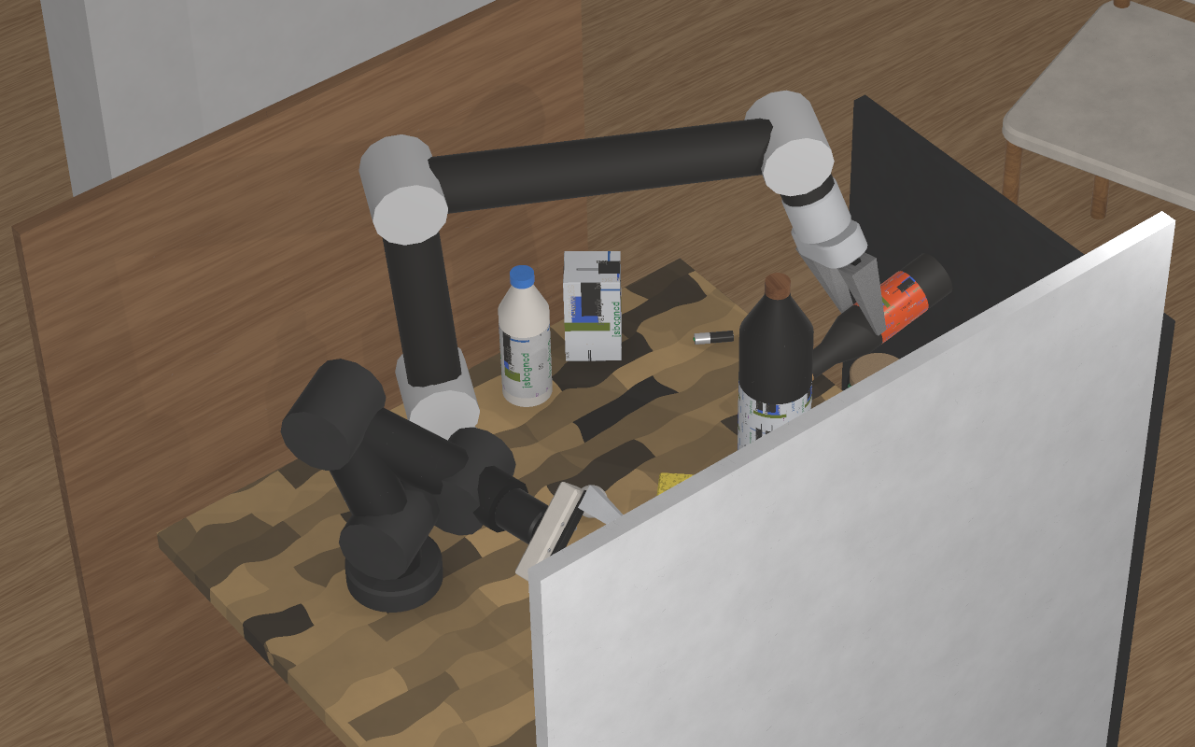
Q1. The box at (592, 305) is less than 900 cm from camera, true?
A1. yes

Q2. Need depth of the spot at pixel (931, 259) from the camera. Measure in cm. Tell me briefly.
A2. It's about 402 cm away.

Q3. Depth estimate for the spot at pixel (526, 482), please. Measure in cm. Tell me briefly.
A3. 399 cm.

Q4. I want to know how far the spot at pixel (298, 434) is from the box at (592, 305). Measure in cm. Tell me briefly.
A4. Roughly 54 cm in a straight line.

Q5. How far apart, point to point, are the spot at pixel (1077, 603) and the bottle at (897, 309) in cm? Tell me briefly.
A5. It comes to 47 cm.

